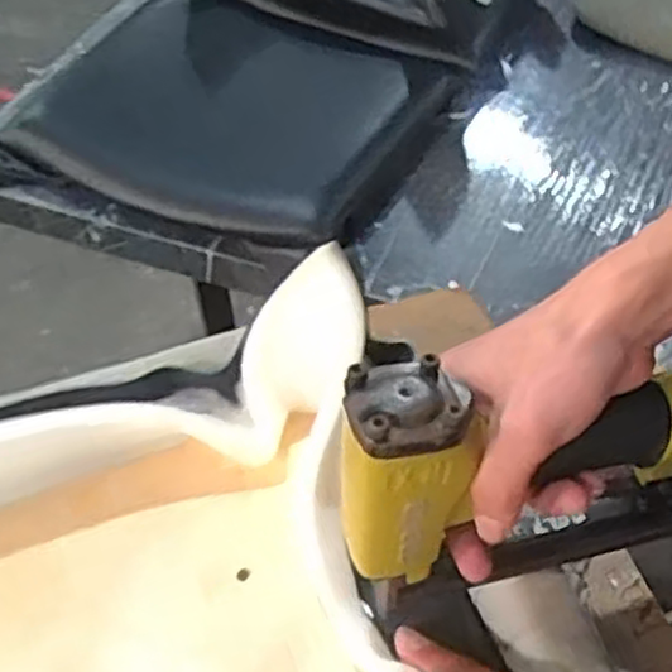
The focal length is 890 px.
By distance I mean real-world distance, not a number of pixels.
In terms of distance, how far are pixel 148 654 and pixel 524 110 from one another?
102.9 cm

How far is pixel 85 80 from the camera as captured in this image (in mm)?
1217

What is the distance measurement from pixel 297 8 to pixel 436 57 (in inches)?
8.35

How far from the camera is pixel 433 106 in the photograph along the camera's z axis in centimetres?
122.2

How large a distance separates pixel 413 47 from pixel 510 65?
0.165 meters

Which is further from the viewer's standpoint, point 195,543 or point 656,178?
point 656,178

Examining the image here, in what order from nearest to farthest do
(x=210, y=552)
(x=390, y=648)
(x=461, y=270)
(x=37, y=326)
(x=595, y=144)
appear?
(x=390, y=648) < (x=210, y=552) < (x=461, y=270) < (x=595, y=144) < (x=37, y=326)

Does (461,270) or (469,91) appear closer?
(461,270)

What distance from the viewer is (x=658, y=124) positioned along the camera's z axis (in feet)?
4.117

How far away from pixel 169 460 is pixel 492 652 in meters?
0.218

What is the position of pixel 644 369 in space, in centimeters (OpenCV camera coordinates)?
(13.7, 1.5, 37.9)

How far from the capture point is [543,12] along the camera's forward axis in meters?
1.385

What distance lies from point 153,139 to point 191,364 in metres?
0.802

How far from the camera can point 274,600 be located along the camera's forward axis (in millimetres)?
462

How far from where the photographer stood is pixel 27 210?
1.162 meters

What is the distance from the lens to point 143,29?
4.224ft

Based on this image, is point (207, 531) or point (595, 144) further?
point (595, 144)

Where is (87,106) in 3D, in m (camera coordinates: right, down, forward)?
(-0.316, -0.300, 1.209)

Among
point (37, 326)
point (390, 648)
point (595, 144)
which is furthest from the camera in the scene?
point (37, 326)

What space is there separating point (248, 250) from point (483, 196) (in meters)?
0.317

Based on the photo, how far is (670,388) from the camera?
15.41 inches

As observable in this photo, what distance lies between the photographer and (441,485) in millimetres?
360

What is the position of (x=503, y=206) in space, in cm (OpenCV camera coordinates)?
(22.0, -17.1, 114.3)
